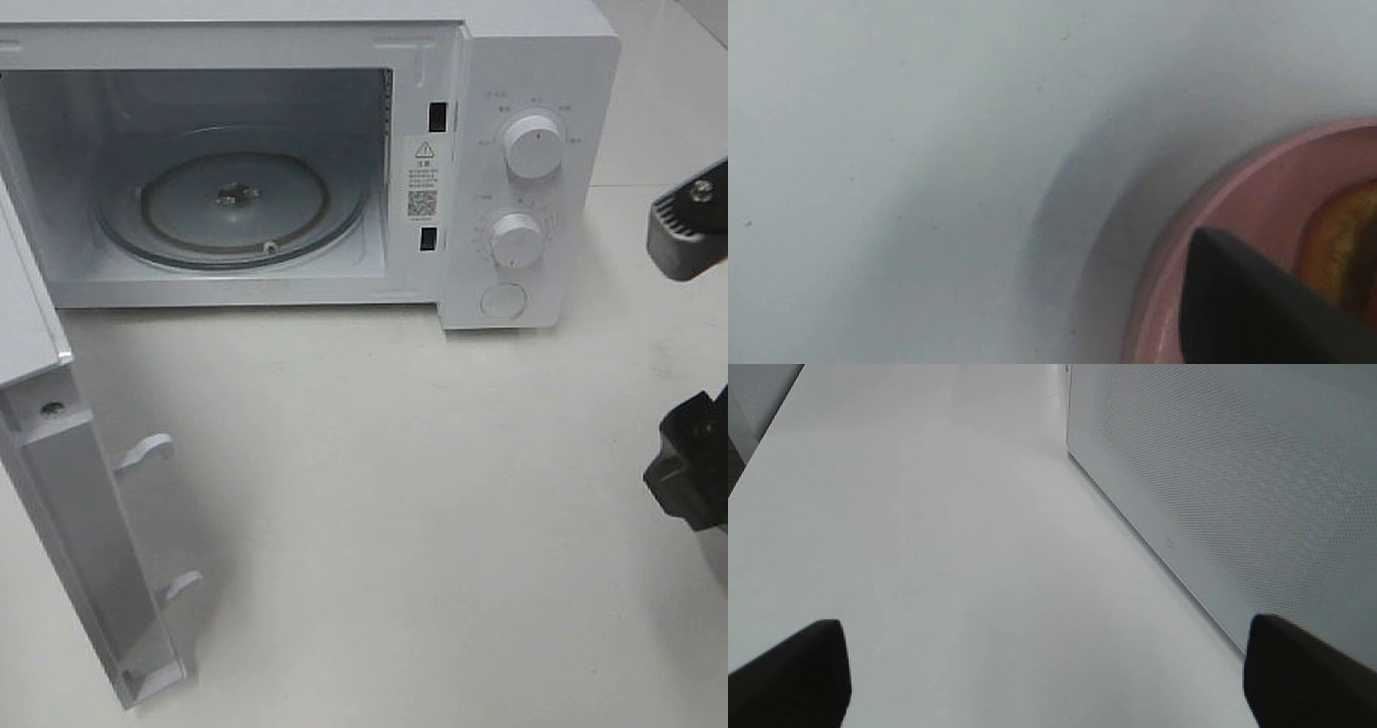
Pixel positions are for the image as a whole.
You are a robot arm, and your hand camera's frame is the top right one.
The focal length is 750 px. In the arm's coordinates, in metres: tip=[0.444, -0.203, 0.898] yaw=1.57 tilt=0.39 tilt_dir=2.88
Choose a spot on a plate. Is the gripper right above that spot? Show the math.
Plate: at (1253, 212)
Spot straight below the gripper: (905, 172)
Error right in the picture ≈ 0.119 m
Error up in the picture ≈ -0.012 m
Picture right, in the arm's axes = (cos(yaw), sin(yaw)) = (cos(1.57), sin(1.57)) = (0.001, 1.000)
Picture up, in the arm's axes = (-sin(yaw), cos(yaw)) = (-1.000, 0.001)
Move = error right * picture right + error up * picture up = 0.119 * (0.001, 1.000) + (-0.012) * (-1.000, 0.001) = (0.012, 0.119) m
New position = tip + move = (0.444, -0.203) + (0.012, 0.119) = (0.456, -0.084) m
Distance to move = sqrt(0.012^2 + 0.119^2) = 0.120 m
Lined up (within 0.02 m)? 0.120 >= 0.02, so no
